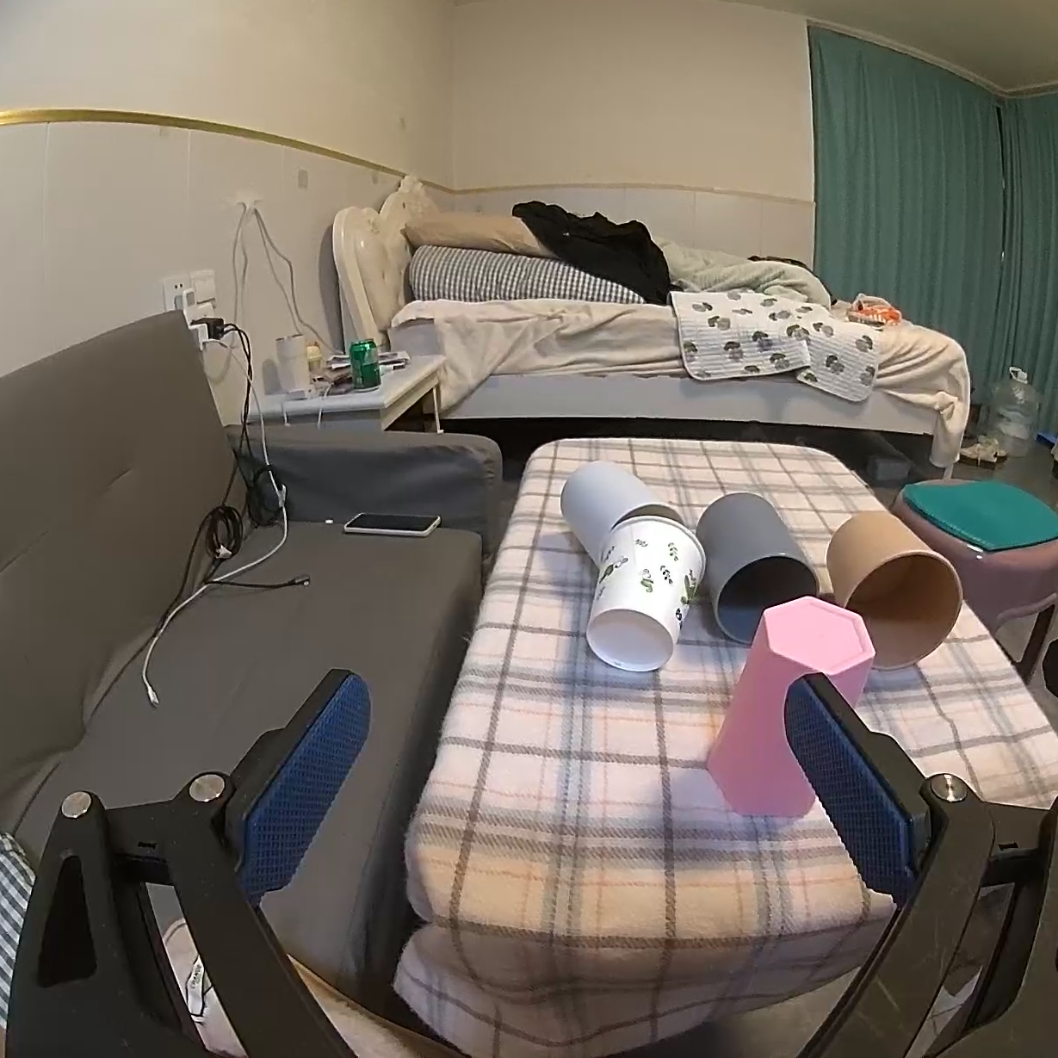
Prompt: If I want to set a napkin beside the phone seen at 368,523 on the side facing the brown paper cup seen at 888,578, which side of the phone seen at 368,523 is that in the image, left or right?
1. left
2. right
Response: 2. right

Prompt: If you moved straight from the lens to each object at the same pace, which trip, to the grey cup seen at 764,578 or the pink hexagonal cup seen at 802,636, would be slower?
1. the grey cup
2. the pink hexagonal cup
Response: 1. the grey cup

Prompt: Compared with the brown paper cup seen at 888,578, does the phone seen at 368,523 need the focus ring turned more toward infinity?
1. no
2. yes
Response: 2. yes

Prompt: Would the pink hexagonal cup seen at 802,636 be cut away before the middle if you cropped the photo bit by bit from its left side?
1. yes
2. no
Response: 2. no

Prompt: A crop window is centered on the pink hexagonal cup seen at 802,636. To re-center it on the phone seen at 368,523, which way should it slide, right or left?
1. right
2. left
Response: 2. left

